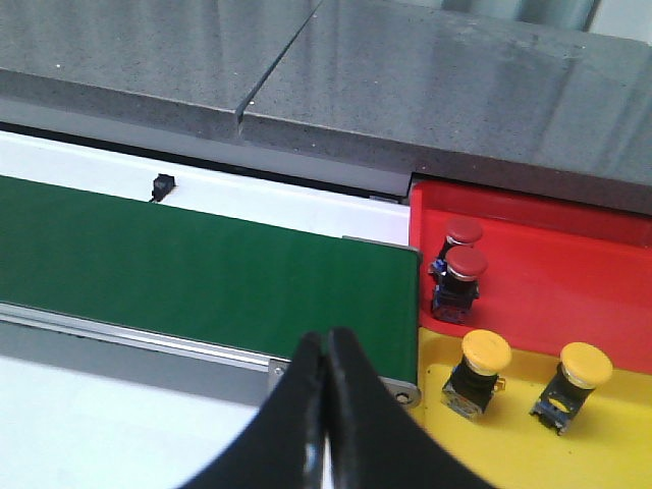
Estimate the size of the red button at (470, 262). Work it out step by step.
Actual size ≈ 3.7 cm
Edges: (446, 254), (486, 267)
Apparent size = √((486 - 446)² + (267 - 254)²) = 42 px
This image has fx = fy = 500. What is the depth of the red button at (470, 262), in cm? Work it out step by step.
Depth = focal length × actual size / apparent size = 500 × 3.7 / 42 = 44.0 cm
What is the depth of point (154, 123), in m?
0.64
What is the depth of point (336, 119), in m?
0.62
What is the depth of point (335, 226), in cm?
60.9
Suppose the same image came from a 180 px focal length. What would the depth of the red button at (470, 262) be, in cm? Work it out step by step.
Depth = focal length × actual size / apparent size = 180 × 3.7 / 42 = 15.9 cm
